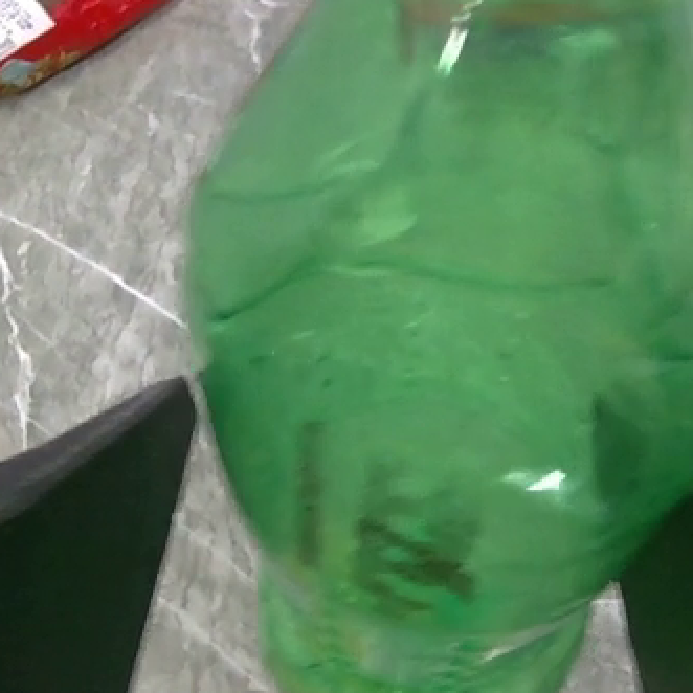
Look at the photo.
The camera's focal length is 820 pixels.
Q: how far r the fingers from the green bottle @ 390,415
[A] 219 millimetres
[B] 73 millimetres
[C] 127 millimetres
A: [B]
